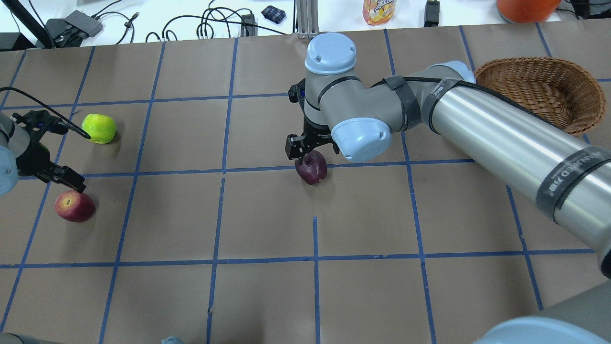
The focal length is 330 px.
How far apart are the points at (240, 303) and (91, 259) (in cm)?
38.7
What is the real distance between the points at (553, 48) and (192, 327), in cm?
124.9
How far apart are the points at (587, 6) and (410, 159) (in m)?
0.854
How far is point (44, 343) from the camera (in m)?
0.342
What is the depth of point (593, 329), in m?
0.179
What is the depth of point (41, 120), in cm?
67.2
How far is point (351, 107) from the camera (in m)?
0.469
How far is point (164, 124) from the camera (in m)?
0.966
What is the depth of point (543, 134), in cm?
33.2
